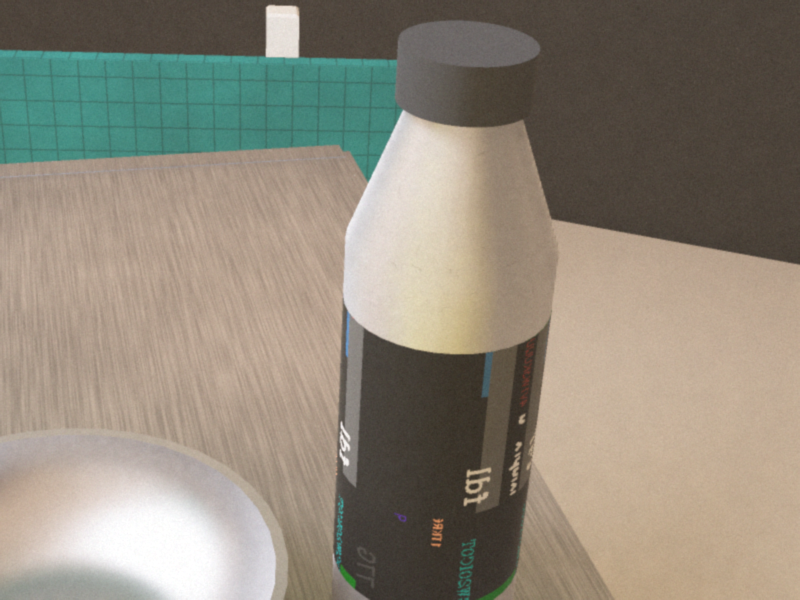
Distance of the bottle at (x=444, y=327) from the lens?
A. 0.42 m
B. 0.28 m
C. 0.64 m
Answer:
B
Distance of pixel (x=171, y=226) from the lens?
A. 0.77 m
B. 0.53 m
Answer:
B
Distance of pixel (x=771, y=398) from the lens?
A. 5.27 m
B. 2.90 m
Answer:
B
